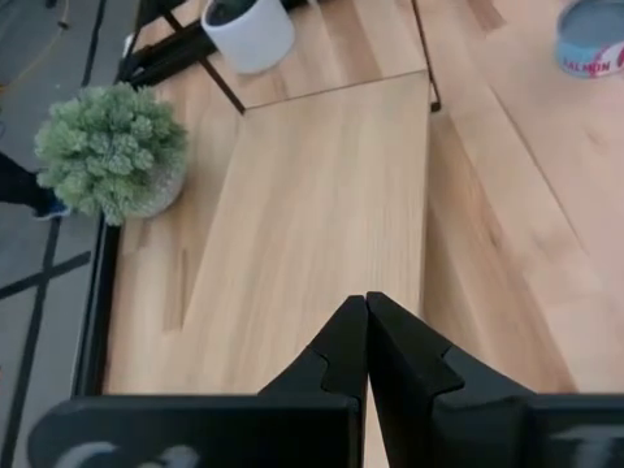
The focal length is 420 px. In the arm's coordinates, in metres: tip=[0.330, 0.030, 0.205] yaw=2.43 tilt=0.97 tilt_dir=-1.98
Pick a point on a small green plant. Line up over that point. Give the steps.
Small green plant: pixel (109, 138)
Spot straight below the gripper: (469, 425)
Offset right in the picture ≈ -0.271 m
Offset up in the picture ≈ 0.252 m
Picture right, in the arm's axes = (cos(yaw), sin(yaw)) = (cos(2.43), sin(2.43)) = (-0.757, 0.653)
Picture up, in the arm's axes = (-sin(yaw), cos(yaw)) = (-0.653, -0.757)
Move = offset right × picture right + offset up × picture up = -0.271 × (-0.757, 0.653) + 0.252 × (-0.653, -0.757) = (0.041, -0.368) m
Target = tip + move = (0.330, 0.030) + (0.041, -0.368) = (0.371, -0.338) m
Length of the move = √(0.041² + (-0.368)²) = 0.370 m
Lined up before moving (within 0.02 m)? 0.370 ≥ 0.02, so no
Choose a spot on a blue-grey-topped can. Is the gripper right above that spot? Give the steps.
Blue-grey-topped can: pixel (601, 25)
Spot straight below the gripper: (469, 425)
Offset right in the picture ≈ 0.159 m
Offset up in the picture ≈ 0.281 m
Picture right, in the arm's axes = (cos(yaw), sin(yaw)) = (cos(2.43), sin(2.43)) = (-0.757, 0.653)
Picture up, in the arm's axes = (-sin(yaw), cos(yaw)) = (-0.653, -0.757)
Move = offset right × picture right + offset up × picture up = 0.159 × (-0.757, 0.653) + 0.281 × (-0.653, -0.757) = (-0.304, -0.109) m
Target = tip + move = (0.330, 0.030) + (-0.304, -0.109) = (0.026, -0.079) m
Length of the move = √((-0.304)² + (-0.109)²) = 0.323 m
Lined up (within 0.02 m)? 0.323 ≥ 0.02, so no
